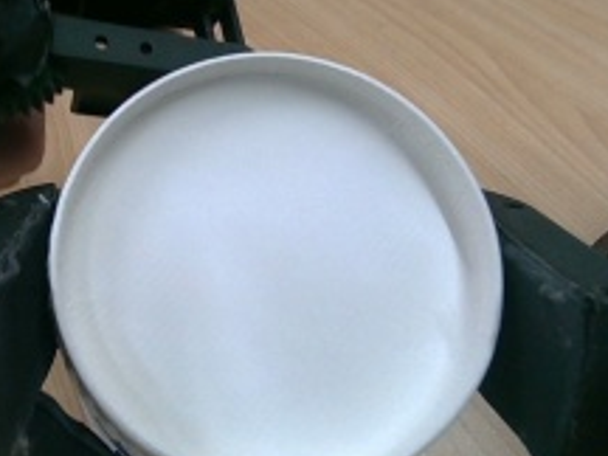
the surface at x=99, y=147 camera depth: 76 mm
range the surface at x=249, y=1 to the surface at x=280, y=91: 336 mm
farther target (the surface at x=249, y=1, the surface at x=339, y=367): the surface at x=249, y=1
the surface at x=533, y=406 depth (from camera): 83 mm
